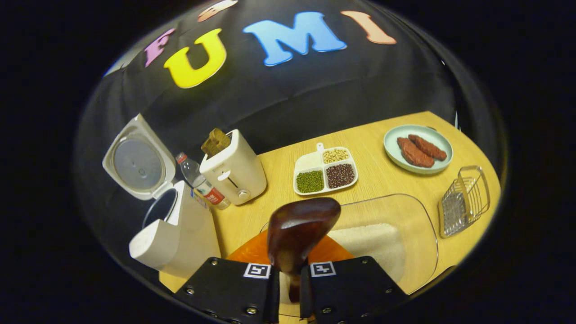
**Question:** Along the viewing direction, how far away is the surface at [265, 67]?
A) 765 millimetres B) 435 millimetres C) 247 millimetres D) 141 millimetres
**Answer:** B

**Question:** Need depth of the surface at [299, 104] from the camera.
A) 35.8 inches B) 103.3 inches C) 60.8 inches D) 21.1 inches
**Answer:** D

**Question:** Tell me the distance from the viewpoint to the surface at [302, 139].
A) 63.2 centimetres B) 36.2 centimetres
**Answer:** A

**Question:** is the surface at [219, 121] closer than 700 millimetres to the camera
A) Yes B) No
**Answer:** A

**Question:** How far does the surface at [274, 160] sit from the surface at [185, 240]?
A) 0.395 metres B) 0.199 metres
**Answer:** A

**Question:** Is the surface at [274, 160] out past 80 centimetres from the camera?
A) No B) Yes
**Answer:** A

